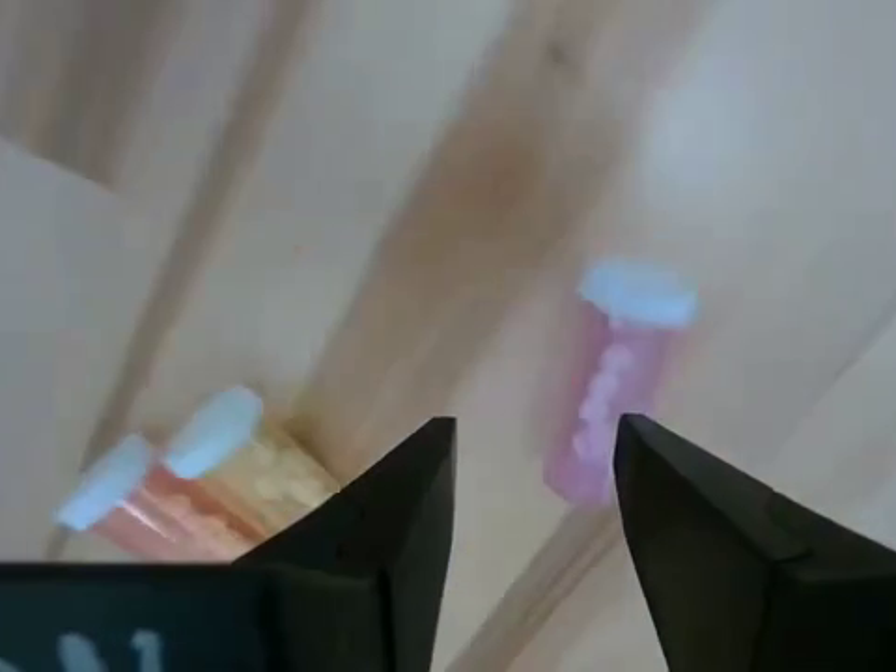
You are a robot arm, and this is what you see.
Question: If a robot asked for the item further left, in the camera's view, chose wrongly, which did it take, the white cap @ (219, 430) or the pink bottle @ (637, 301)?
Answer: The pink bottle

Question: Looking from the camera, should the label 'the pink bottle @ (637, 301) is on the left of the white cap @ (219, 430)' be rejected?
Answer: Yes

